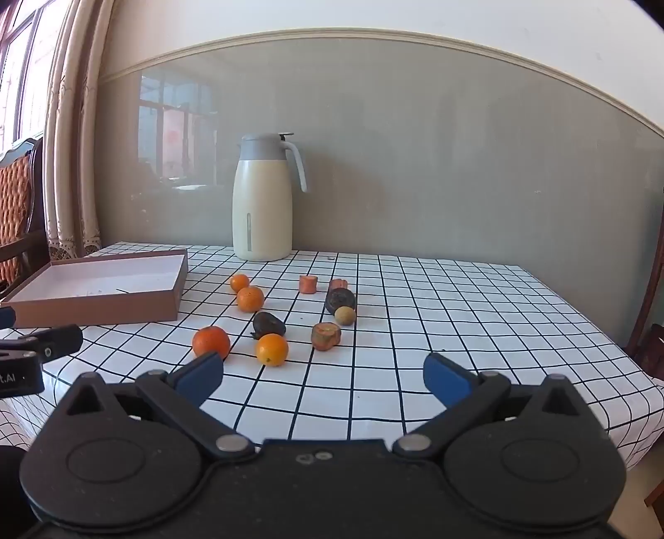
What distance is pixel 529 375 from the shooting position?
0.295m

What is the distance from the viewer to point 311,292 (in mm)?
511

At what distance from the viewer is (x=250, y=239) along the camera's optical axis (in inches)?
25.04

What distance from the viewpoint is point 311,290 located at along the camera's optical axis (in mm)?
509

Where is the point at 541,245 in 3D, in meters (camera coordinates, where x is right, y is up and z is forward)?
(0.590, 0.099, 0.691)

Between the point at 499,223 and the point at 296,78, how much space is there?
623mm

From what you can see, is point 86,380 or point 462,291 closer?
point 86,380

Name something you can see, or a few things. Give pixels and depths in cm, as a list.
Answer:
- small yellowish fruit [345, 315]: 40.6 cm
- cream thermos jug [262, 199]: 61.1 cm

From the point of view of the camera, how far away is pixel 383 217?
2.385 ft

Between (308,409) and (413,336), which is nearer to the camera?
(308,409)

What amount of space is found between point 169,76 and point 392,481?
977 millimetres

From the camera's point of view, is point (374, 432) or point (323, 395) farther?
point (323, 395)

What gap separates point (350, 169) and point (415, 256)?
266mm

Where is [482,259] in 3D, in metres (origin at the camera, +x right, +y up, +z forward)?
(0.406, 0.057, 0.726)

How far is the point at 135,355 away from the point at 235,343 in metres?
0.127

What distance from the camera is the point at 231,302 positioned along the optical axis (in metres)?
0.468

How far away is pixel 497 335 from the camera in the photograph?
1.273 ft

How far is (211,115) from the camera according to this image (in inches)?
26.98
